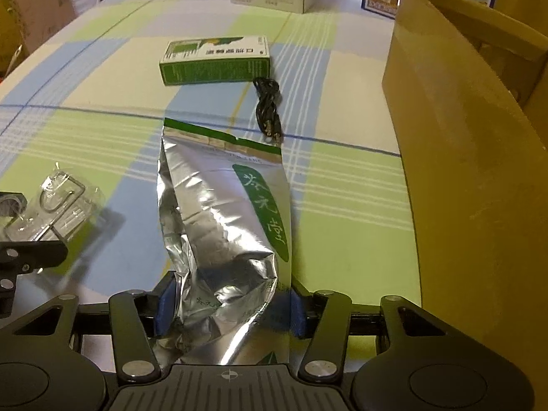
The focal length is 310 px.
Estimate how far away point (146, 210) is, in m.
0.223
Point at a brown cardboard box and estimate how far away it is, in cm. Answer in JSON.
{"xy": [483, 168], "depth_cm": 10.7}
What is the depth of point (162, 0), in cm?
49.8
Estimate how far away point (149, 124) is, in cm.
28.0
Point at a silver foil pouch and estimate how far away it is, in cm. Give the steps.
Pixel: (224, 193)
Edge pixels: (164, 241), (291, 242)
Apparent size = √((291 − 164)² + (242 − 241)²) = 127 px
True size ≈ 5.2 cm
Depth = focal length × true size / apparent size = 310 × 5.2 / 127 = 12.7 cm
